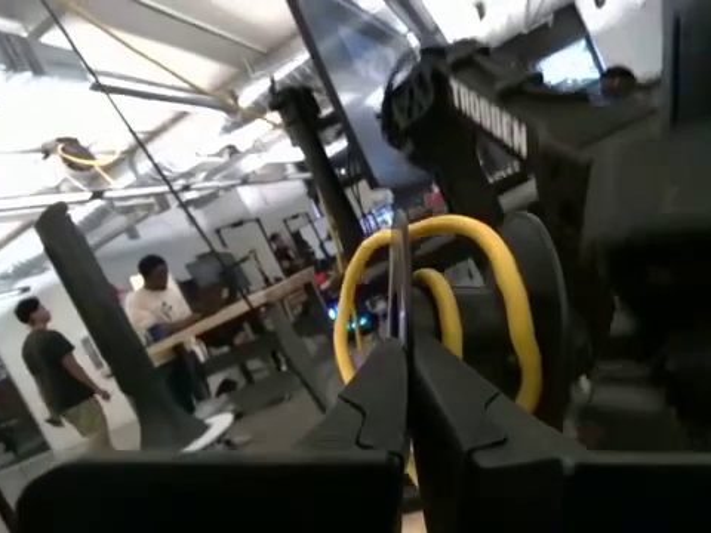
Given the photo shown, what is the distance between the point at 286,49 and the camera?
4.27 m

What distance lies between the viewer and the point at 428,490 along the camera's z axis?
0.08 m

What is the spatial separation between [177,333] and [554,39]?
4.94 meters

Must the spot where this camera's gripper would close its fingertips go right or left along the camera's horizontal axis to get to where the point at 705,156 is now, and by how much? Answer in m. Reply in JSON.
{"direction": "right", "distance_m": 0.076}

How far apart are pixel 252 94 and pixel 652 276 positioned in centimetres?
469.3

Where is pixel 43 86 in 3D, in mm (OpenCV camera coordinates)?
(-1893, -1093, 2933)

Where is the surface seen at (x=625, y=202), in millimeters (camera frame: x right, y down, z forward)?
(74, -18, 130)

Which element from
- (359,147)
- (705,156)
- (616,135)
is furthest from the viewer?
(359,147)

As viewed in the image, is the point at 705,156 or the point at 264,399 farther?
the point at 264,399

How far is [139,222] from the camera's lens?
15.668 ft

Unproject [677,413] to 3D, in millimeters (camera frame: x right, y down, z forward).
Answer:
(94, 43, 137)

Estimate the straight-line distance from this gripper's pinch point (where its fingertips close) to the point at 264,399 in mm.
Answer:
2972

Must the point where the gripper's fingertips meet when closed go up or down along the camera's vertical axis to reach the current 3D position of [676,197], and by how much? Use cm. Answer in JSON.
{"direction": "up", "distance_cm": 3.8}

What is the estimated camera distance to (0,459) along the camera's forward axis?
2157 millimetres

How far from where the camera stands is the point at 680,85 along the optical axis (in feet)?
0.53

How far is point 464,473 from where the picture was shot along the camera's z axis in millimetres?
61

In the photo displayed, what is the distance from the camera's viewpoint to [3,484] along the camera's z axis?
2.30 metres

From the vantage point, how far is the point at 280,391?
2942 mm

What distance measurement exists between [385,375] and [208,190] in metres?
5.17

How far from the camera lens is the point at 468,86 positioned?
1.091 feet

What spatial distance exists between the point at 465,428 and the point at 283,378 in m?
3.15

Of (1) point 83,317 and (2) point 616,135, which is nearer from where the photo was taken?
(2) point 616,135

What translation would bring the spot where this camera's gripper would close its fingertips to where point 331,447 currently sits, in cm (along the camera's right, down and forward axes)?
(-1.5, 0.2, -5.1)

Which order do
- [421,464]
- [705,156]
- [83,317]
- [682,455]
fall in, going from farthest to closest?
1. [83,317]
2. [705,156]
3. [421,464]
4. [682,455]

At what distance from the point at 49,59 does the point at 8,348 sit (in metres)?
3.23

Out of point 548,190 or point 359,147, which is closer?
point 548,190

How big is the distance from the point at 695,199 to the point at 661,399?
2.45 inches
